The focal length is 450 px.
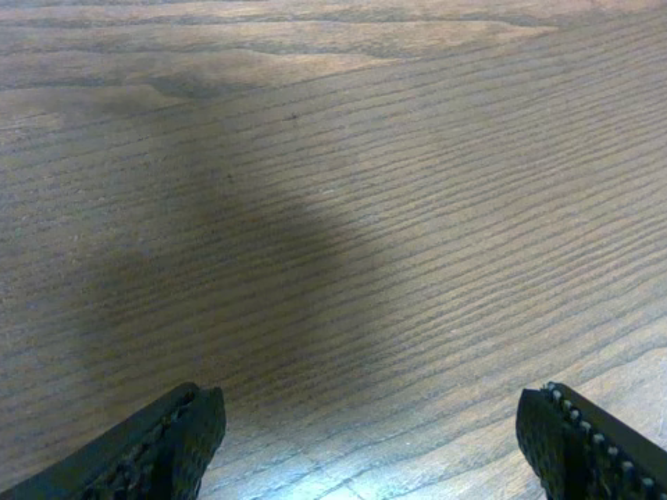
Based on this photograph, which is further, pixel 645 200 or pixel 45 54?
pixel 645 200

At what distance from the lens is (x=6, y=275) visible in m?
0.155

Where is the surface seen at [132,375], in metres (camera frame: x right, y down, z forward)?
(-0.065, 0.041, 0.154)

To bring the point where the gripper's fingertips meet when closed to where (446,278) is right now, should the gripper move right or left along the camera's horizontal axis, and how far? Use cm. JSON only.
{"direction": "right", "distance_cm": 3.9}

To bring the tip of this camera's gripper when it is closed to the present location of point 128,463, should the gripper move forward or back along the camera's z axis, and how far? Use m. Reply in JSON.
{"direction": "back", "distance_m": 0.023}

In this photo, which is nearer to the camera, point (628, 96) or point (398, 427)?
point (398, 427)

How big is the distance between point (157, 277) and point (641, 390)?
0.207 metres

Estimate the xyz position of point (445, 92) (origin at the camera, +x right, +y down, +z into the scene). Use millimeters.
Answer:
(53, -75, 211)

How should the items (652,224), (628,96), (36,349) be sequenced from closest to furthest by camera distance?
(36,349), (652,224), (628,96)

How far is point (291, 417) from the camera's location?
0.159 metres

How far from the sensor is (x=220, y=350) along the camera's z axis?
0.161 m

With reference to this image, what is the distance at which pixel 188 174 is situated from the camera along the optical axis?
176mm

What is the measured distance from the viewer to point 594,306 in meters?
0.195

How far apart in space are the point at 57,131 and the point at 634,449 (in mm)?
195

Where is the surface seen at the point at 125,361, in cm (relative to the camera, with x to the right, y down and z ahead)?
(-6.8, 3.7, 15.5)

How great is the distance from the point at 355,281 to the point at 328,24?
0.121 m

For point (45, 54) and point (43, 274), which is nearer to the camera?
point (43, 274)

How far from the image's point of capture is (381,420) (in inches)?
6.47

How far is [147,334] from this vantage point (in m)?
0.158

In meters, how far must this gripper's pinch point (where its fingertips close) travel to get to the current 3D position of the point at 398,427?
0.078

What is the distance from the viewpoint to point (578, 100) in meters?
0.227

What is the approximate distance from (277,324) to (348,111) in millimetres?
96

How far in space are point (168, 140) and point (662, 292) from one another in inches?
9.14

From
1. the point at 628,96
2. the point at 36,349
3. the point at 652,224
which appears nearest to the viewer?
the point at 36,349

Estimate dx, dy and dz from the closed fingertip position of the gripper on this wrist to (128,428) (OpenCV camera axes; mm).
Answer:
(-41, -5, -19)

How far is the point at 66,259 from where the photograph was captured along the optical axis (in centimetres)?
16.0

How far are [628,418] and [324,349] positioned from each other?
13.7 cm
